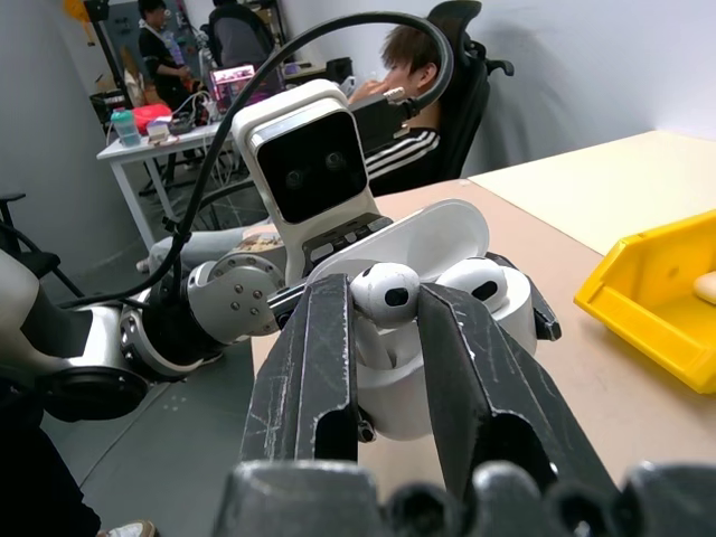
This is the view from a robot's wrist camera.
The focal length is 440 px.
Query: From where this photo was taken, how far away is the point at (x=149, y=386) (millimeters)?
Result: 312 millimeters.
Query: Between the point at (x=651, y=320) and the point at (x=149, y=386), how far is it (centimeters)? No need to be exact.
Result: 37 centimeters.
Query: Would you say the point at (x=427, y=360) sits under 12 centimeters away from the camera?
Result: Yes.
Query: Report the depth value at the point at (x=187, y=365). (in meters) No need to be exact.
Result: 0.31 meters.
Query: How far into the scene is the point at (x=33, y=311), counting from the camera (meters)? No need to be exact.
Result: 0.26 meters.
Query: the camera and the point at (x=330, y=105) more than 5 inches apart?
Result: Yes.
